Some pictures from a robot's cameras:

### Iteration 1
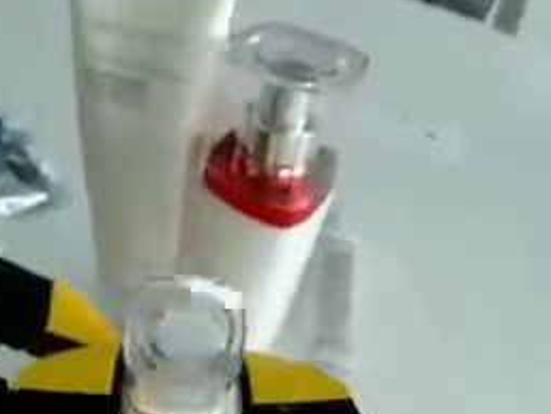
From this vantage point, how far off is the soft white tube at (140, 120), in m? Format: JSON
{"answer_m": 0.143}

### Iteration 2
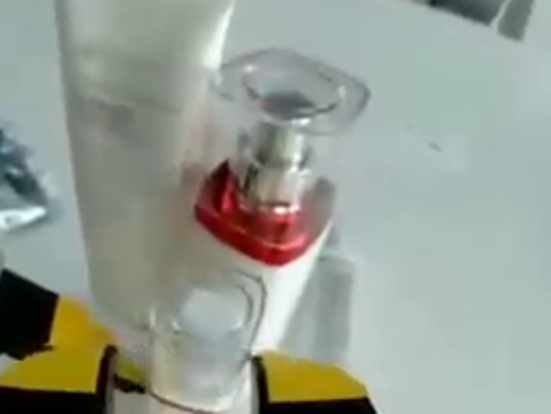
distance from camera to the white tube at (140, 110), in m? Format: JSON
{"answer_m": 0.130}
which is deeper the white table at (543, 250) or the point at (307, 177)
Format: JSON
{"answer": "white table at (543, 250)"}
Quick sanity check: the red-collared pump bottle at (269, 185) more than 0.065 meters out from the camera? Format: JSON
{"answer": true}
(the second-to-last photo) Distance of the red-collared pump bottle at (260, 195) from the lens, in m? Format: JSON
{"answer_m": 0.137}
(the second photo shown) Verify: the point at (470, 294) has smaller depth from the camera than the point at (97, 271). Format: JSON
{"answer": false}
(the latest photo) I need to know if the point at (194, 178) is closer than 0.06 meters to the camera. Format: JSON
{"answer": false}
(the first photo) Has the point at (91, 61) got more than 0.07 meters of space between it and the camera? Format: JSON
{"answer": true}
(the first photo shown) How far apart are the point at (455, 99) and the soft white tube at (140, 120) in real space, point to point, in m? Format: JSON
{"answer_m": 0.475}
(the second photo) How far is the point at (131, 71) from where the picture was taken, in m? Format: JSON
{"answer_m": 0.124}
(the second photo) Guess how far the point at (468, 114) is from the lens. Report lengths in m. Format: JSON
{"answer_m": 0.505}
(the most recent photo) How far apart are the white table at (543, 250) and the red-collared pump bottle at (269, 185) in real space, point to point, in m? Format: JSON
{"answer_m": 0.327}
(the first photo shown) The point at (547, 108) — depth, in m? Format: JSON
{"answer_m": 0.582}
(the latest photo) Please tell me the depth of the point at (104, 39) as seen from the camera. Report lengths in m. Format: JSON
{"answer_m": 0.120}
